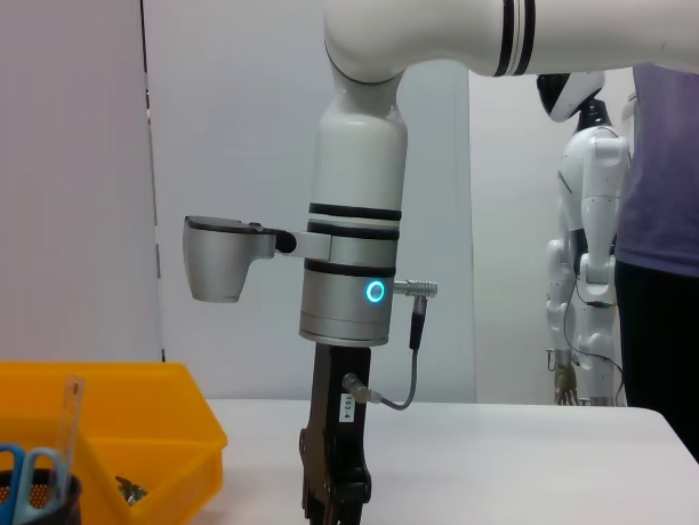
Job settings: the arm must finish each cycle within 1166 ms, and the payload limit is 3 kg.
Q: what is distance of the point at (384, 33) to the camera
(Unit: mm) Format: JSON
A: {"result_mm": 374}
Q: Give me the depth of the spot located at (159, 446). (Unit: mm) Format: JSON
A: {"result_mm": 539}
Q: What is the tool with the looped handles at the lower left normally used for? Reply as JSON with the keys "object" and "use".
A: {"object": "scissors", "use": "cutting things such as paper or tape"}
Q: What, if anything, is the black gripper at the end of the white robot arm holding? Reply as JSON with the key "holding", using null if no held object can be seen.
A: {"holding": null}
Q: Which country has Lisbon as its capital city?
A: Lisbon is the capital city of Portugal.
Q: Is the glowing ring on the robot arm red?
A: No, the glowing ring is light blue.
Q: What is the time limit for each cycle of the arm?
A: 1166 ms
